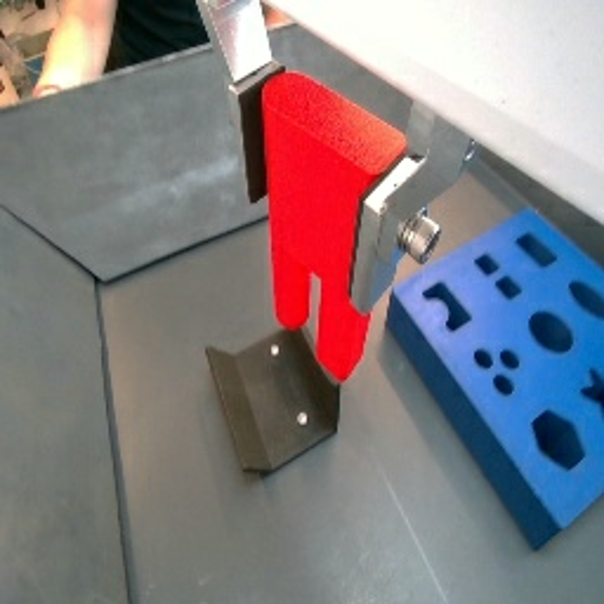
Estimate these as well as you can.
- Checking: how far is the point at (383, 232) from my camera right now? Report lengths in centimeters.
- Around 10.8 cm
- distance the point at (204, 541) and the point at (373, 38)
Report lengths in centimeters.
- Around 36.0 cm
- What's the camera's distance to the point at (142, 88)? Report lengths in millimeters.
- Around 530 mm
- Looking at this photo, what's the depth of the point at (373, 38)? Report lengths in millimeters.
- Around 77 mm
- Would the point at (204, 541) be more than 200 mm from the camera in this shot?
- Yep
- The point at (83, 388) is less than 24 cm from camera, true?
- Nope
